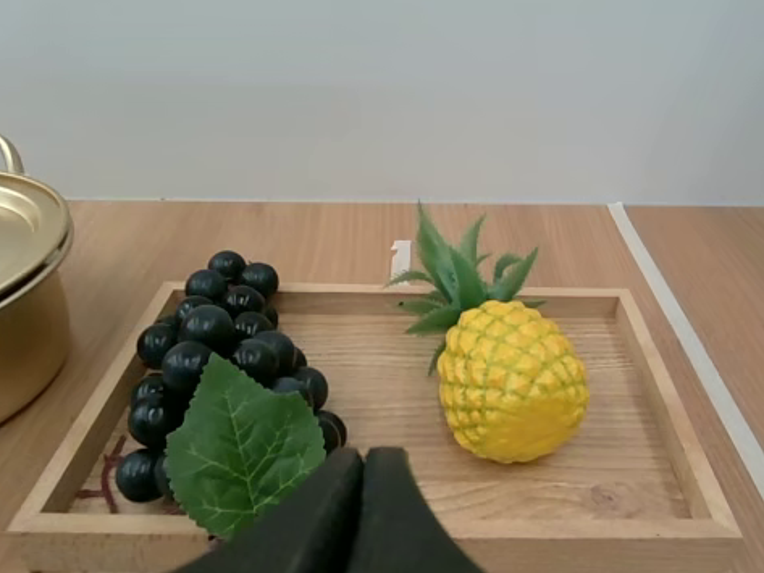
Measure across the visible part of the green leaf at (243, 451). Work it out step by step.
True size ≈ 5.0 cm
Edge pixels: (202, 528), (275, 393)
Size in pixels = √((275 - 202)² + (528 - 393)²) = 153 px
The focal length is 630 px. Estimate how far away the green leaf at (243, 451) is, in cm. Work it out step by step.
Distance from the camera = focal length × true size / size in pixels = 630 × 5.0 / 153 = 20.6 cm
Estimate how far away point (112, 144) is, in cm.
45.6
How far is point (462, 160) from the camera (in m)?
0.468
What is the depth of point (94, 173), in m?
0.469
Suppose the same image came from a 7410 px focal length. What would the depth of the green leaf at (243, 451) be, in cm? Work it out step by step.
Distance from the camera = focal length × true size / size in pixels = 7410 × 5.0 / 153 = 242.2 cm
